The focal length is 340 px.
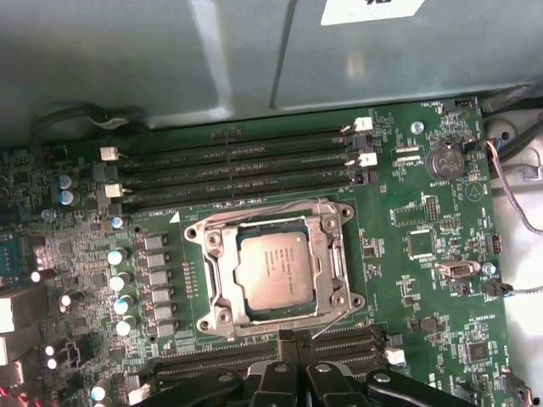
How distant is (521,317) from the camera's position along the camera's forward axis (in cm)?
22.9

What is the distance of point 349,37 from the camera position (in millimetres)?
118

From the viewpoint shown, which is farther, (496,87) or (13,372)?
(496,87)

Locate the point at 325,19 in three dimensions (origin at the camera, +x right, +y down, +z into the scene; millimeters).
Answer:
(17, -59, 104)

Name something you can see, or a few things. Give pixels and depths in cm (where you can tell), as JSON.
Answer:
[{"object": "cpu cover", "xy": [223, 280], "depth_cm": 19.6}, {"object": "thin wire locking lever", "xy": [255, 212]}]

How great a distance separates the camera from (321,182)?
0.202 metres

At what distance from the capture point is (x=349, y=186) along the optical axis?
0.207m

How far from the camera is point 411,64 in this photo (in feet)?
0.501

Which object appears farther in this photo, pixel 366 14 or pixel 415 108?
pixel 415 108

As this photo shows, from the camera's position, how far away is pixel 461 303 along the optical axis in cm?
21.2

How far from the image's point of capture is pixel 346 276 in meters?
0.202

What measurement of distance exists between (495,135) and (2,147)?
311mm

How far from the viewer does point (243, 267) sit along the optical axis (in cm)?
19.6

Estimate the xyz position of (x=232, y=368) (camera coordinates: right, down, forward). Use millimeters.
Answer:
(-23, 96, 199)

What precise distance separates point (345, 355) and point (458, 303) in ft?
0.263

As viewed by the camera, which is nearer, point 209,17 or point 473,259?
point 209,17

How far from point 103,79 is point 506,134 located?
249mm

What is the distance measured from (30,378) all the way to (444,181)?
10.63 inches
